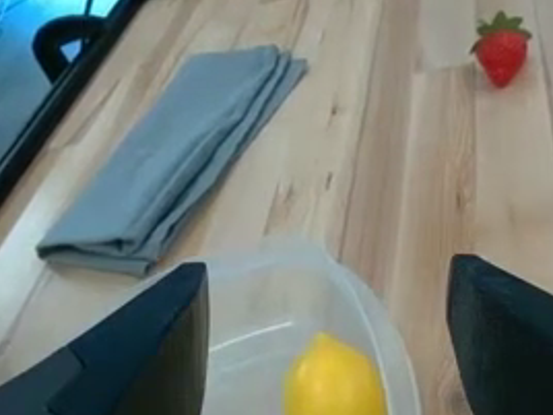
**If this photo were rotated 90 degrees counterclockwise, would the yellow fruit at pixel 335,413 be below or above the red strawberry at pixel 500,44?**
below

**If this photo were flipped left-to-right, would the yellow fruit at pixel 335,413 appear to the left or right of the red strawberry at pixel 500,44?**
right

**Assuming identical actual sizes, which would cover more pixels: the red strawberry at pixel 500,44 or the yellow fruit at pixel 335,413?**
the yellow fruit

